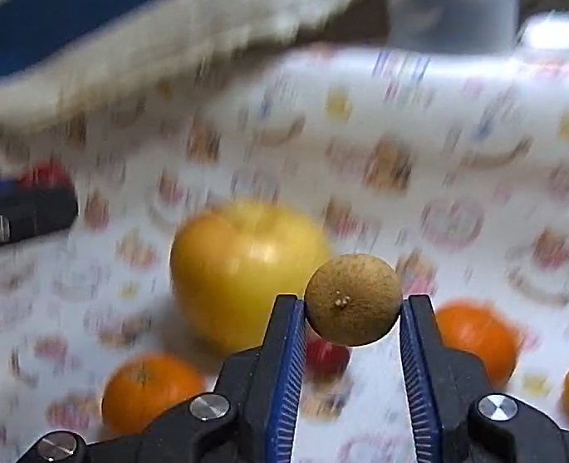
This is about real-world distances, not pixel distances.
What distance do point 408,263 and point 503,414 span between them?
0.785 ft

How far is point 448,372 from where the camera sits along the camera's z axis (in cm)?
8.9

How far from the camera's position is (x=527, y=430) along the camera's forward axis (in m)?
0.069

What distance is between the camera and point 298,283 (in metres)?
0.251

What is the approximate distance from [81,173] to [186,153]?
4.65 inches

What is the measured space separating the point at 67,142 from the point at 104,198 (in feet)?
0.200

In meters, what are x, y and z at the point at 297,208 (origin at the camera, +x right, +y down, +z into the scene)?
(0.009, -0.015, 0.338)

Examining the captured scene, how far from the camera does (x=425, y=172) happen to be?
285 mm

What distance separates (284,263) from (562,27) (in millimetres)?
219

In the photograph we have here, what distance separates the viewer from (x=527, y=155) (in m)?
0.252

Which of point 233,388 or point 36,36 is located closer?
point 233,388

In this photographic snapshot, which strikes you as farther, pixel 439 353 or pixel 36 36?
pixel 36 36

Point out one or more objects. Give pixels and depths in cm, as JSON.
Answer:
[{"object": "round brown fruit", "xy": [353, 299], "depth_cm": 12.0}, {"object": "small red fruit", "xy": [328, 357], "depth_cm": 25.1}]

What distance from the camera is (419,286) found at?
30.5cm

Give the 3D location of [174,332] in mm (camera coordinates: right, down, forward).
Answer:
(-69, 62, 307)

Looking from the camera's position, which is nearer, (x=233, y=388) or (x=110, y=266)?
(x=233, y=388)

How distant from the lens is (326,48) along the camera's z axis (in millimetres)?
295

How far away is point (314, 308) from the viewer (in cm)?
12.4
